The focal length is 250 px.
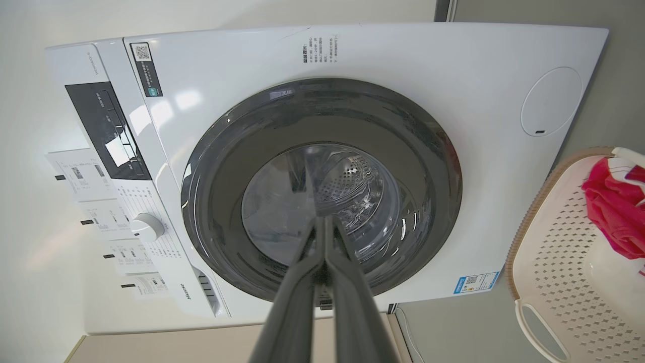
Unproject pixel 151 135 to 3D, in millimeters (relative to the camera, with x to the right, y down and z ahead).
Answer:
(-263, -71, 376)

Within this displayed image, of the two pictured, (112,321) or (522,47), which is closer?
(522,47)

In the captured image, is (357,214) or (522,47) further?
(357,214)

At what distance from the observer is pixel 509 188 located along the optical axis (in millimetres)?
453

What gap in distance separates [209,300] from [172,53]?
1.776ft

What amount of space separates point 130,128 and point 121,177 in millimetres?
102

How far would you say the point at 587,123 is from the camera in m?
0.39

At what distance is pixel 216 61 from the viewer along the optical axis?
32.4cm

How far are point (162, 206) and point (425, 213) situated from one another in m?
0.48

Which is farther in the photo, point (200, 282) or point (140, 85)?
point (200, 282)

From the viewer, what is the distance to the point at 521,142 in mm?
403

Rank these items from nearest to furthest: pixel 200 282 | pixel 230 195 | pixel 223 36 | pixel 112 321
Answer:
pixel 223 36 < pixel 230 195 < pixel 200 282 < pixel 112 321

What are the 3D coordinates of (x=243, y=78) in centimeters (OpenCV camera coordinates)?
(-10.8, -14.1, 33.6)

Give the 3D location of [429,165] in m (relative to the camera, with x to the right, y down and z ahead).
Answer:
(0.170, -0.025, 0.391)

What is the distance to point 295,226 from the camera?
0.53 meters

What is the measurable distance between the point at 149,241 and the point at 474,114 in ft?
2.05

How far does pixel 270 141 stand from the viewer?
35.7 cm

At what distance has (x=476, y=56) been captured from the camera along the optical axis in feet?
1.09

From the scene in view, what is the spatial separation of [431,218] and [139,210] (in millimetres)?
543

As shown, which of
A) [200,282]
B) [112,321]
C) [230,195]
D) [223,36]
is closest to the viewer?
[223,36]

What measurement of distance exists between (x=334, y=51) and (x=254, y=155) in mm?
183

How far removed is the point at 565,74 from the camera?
0.35 meters

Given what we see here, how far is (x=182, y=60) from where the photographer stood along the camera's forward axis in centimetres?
32.3
